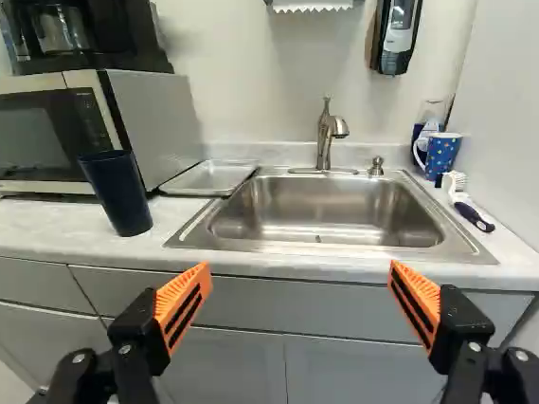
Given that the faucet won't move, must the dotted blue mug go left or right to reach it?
left

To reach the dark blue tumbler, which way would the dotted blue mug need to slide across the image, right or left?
left

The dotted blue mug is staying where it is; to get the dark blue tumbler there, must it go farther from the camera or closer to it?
farther

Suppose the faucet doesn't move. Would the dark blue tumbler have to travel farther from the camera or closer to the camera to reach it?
farther

